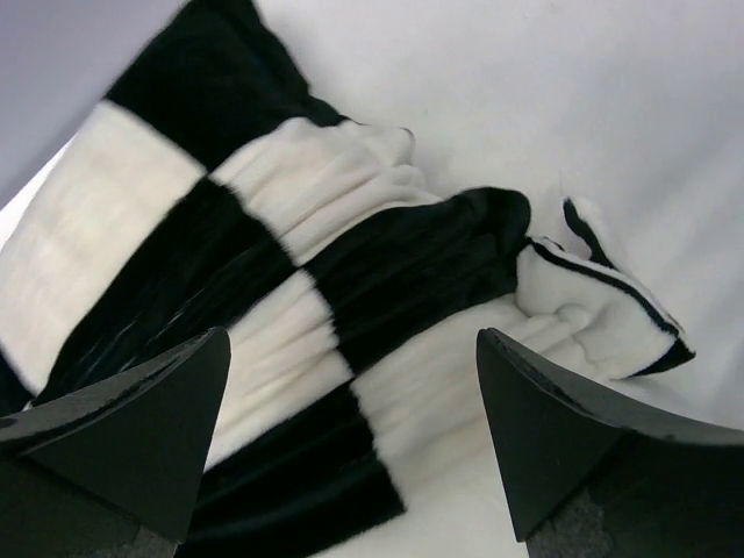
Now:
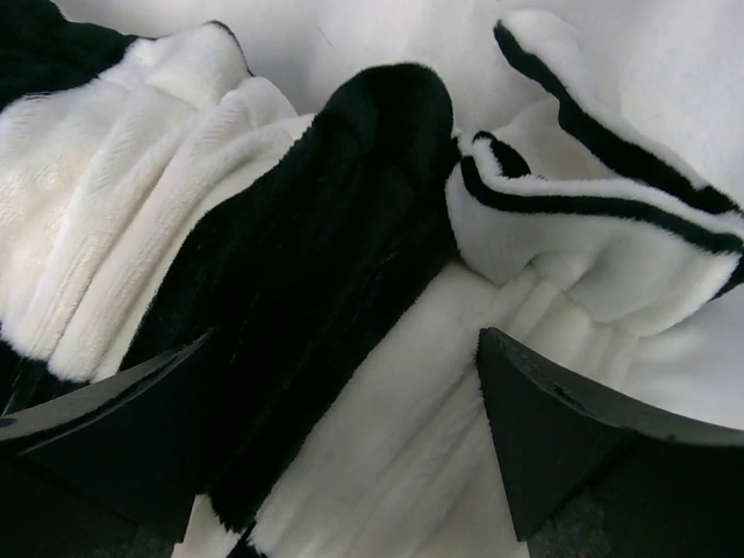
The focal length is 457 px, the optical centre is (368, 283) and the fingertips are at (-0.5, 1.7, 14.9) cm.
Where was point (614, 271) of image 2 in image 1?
[607, 324]
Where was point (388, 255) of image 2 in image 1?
[485, 273]
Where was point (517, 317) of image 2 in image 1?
[534, 339]
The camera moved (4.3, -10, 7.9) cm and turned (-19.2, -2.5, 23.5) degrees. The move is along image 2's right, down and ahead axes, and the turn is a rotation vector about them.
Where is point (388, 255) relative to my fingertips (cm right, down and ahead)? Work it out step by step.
In image 1: (485, 273)
Lens distortion: small
Without the rotation = (485, 273) rotated by (19.2, 2.5, -23.5) degrees = (469, 59)
Shift in y = 59 − 255 = -196 px
Pixels from centre = 59 − 283 = -224 px
Depth = (focal length × move down − pixels from centre × move ahead) ÷ shift = (457 × (-10) − (-224) × 7.9) ÷ (-196) = (-4570 − (-1769.6)) ÷ (-196) = -2800.4 ÷ (-196) = 14.3 cm
Right of the camera = (x − centre x) × depth ÷ focal length = (388 − 368) × 14.3 ÷ 457 = 0.6 cm
Down from the camera = (y − centre y) × depth ÷ focal length = (255 − 283) × 14.3 ÷ 457 = -0.9 cm
Offset = (right, down, depth) − fingertips = (0.6, -0.9, 14.3) − (-0.5, 1.7, 14.9) = (1.1, -2.6, -0.6) cm
Between the fingers? no
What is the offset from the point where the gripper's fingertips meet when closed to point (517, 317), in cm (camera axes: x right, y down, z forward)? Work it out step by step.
In image 1: (534, 339)
Lens distortion: small
Without the rotation = (534, 339) rotated by (19.2, 2.5, -23.5) degrees = (541, 108)
Shift in y = 108 − 317 = -209 px
Pixels from centre = 108 − 283 = -175 px
Depth = (focal length × move down − pixels from centre × move ahead) ÷ shift = (457 × (-10) − (-175) × 7.9) ÷ (-209) = (-4570 − (-1382.5)) ÷ (-209) = -3187.5 ÷ (-209) = 15.3 cm
Right of the camera = (x − centre x) × depth ÷ focal length = (517 − 368) × 15.3 ÷ 457 = 5.0 cm
Down from the camera = (y − centre y) × depth ÷ focal length = (317 − 283) × 15.3 ÷ 457 = 1.1 cm
Offset = (right, down, depth) − fingertips = (5.0, 1.1, 15.3) − (-0.5, 1.7, 14.9) = (5.5, -0.6, 0.4) cm
Between the fingers? no
